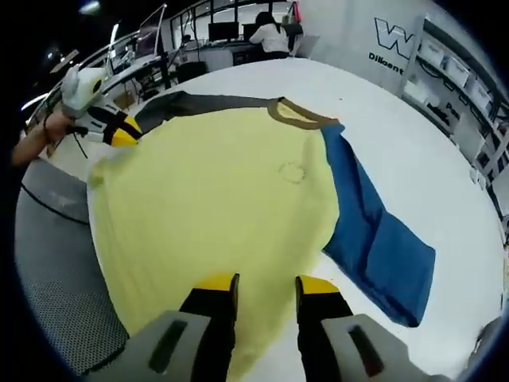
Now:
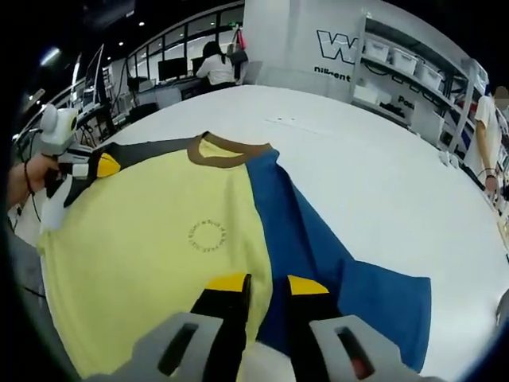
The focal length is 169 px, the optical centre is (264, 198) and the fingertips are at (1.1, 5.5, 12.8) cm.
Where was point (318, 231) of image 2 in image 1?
[368, 188]
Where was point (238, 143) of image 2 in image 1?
[311, 112]
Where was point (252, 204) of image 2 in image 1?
[325, 160]
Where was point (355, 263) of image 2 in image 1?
[388, 215]
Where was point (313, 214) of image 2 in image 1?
[366, 177]
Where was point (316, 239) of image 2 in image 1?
[366, 194]
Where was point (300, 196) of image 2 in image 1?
[358, 163]
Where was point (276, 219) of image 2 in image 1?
[341, 173]
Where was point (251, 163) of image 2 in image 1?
[325, 130]
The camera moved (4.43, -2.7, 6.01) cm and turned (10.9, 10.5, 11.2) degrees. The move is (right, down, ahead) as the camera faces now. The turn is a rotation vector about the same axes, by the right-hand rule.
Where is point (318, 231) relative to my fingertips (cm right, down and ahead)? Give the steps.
In image 1: (368, 188)
Lens distortion: too large to triangulate
Depth by eye ~ 14.3 cm
Right of the camera ~ 4.8 cm
Down from the camera ~ 2.9 cm
Offset = (right, down, depth) - fingertips = (4.8, 2.9, 14.3) - (1.1, 5.5, 12.8) = (3.7, -2.6, 1.5) cm
Would the fingertips close on that exact spot? no
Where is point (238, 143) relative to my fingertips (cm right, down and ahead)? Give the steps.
In image 1: (311, 112)
Lens distortion: too large to triangulate
Depth by eye ~ 24.9 cm
Right of the camera ~ -3.9 cm
Down from the camera ~ -8.6 cm
Offset = (right, down, depth) - fingertips = (-3.9, -8.6, 24.9) - (1.1, 5.5, 12.8) = (-5.0, -14.1, 12.1) cm
Would the fingertips close on that exact spot? no
